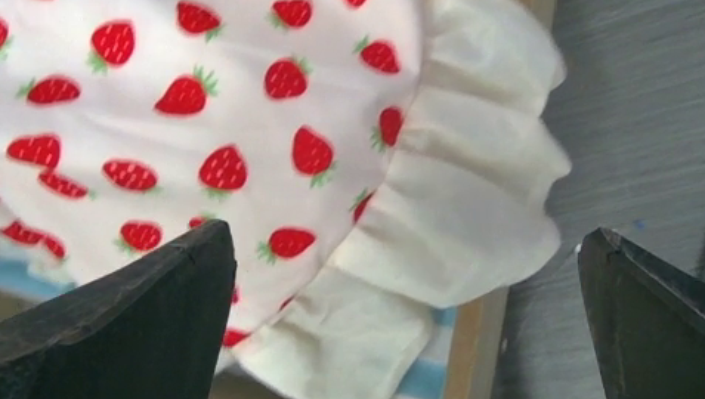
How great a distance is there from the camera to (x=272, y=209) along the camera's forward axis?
24.0 centimetres

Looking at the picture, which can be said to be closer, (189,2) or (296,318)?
(189,2)

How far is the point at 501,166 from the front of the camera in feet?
0.891

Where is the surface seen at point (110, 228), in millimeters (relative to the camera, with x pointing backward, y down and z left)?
(-243, 10, 87)

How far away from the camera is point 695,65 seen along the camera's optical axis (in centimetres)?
36.7

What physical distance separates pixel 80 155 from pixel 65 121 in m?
0.013

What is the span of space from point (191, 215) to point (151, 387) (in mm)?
132

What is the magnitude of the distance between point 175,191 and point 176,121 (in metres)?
0.024

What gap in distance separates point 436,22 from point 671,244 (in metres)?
0.217

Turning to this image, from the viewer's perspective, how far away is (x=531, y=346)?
40.6 centimetres

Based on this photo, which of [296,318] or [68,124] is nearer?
[68,124]

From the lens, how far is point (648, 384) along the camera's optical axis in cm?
10.5

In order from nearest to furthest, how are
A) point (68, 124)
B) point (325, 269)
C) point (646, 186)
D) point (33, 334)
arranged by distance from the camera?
1. point (33, 334)
2. point (68, 124)
3. point (325, 269)
4. point (646, 186)

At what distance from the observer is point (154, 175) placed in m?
0.230

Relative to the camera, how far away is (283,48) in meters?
0.238

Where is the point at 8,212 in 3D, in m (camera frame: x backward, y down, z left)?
(-0.251, 0.004, 0.127)

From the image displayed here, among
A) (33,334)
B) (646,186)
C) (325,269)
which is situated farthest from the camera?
(646,186)

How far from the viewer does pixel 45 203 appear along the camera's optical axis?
0.789ft

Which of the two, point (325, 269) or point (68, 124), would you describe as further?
point (325, 269)

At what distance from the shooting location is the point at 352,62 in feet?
0.801

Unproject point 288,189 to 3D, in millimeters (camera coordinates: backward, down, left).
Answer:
(-238, -4, 23)

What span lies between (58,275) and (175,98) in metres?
0.254

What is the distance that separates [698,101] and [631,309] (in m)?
0.310
